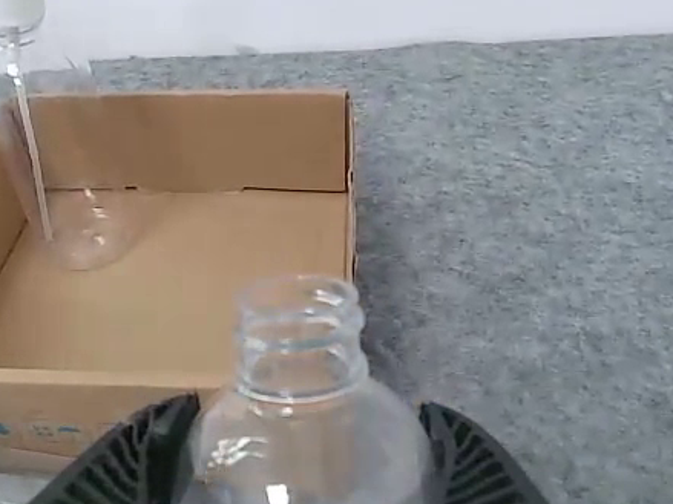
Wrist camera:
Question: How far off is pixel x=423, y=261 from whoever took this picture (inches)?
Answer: 12.2 in

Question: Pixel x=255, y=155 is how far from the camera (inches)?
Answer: 12.6 in

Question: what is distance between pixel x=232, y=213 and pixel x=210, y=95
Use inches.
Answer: 2.2 in

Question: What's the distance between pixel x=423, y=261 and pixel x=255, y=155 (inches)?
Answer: 3.6 in

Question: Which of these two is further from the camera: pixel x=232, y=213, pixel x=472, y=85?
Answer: pixel x=472, y=85

